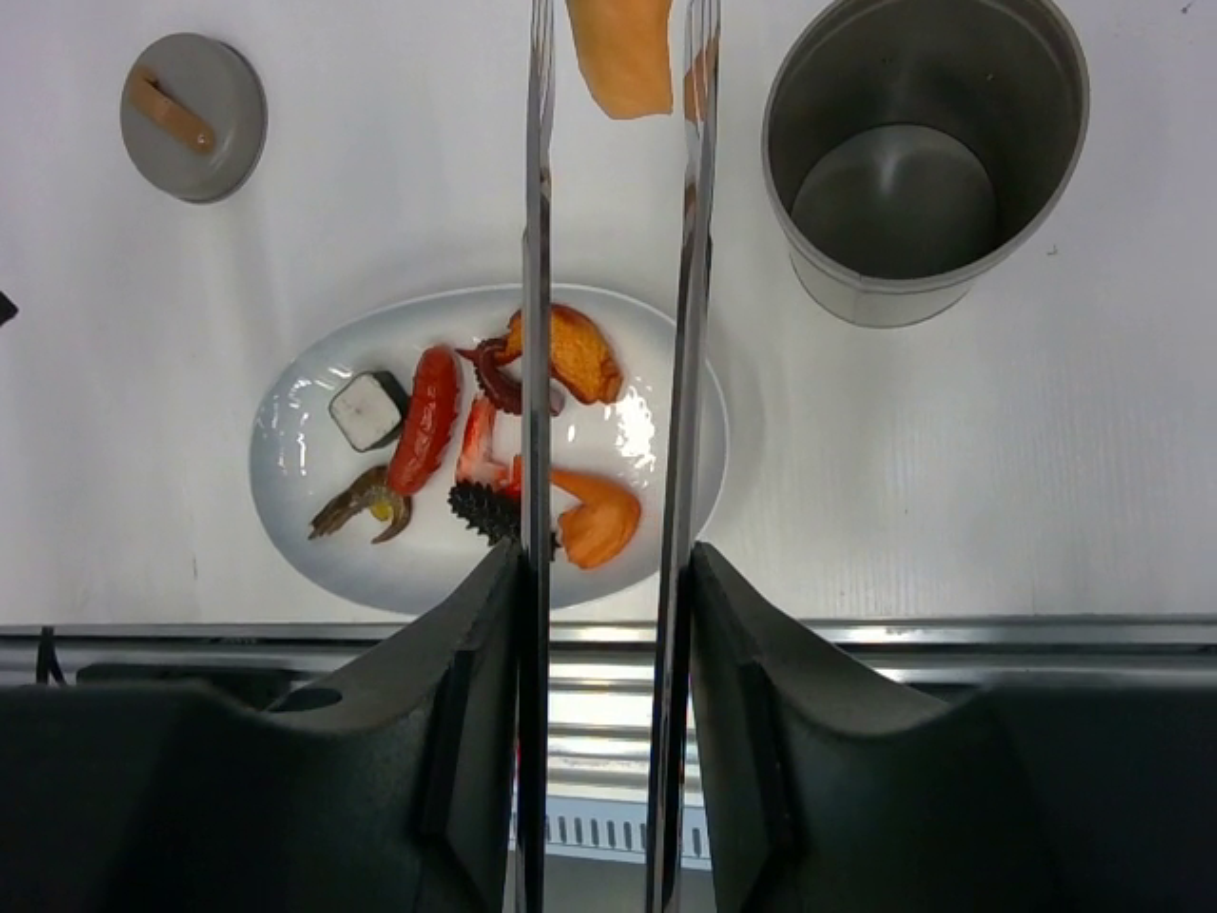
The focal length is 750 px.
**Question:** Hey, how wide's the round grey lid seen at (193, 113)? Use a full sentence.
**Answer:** The estimated width of the round grey lid seen at (193, 113) is 0.100 m.

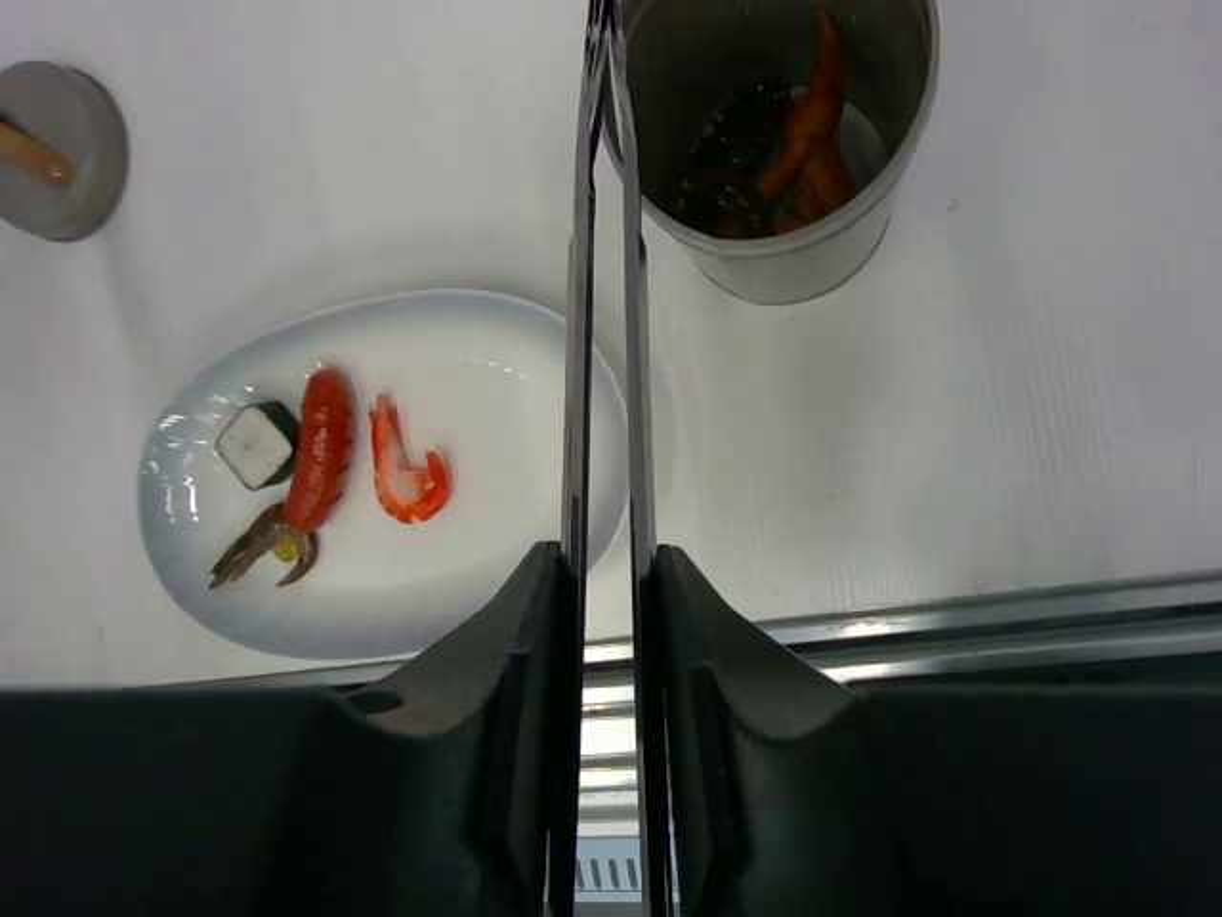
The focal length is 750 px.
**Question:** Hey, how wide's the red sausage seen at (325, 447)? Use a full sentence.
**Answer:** The estimated width of the red sausage seen at (325, 447) is 0.027 m.

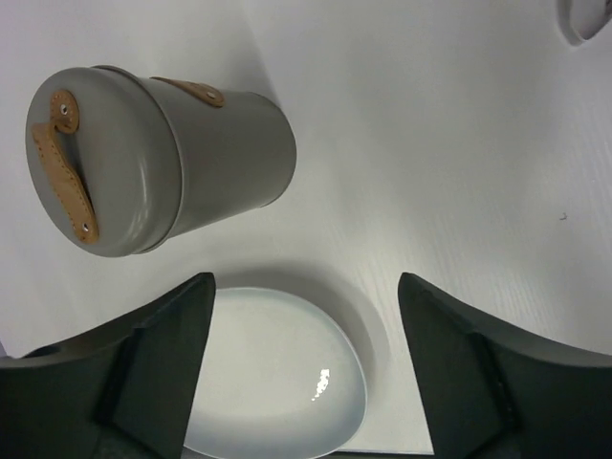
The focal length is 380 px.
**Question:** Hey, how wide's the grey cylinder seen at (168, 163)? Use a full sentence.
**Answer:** The estimated width of the grey cylinder seen at (168, 163) is 0.099 m.

